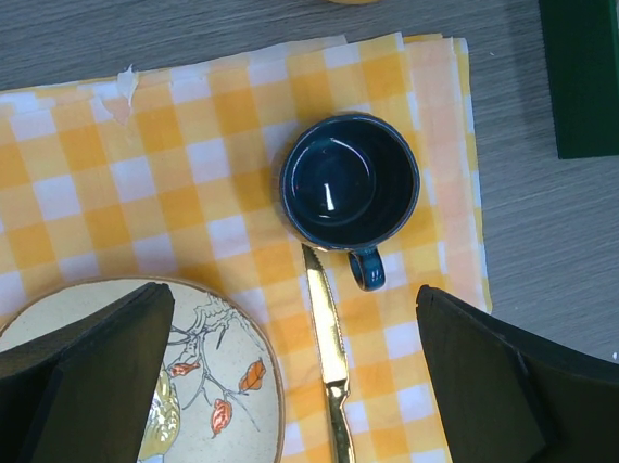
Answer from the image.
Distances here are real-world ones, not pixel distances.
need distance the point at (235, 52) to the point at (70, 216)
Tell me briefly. Just about 15.1 cm.
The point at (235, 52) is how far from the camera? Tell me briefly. 27.7 cm, roughly.
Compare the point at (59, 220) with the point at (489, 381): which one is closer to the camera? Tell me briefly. The point at (489, 381), it seems.
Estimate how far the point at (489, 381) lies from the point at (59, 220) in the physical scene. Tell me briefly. About 27.3 cm, straight-line.
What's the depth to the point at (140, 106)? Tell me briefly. Approximately 27.1 cm.
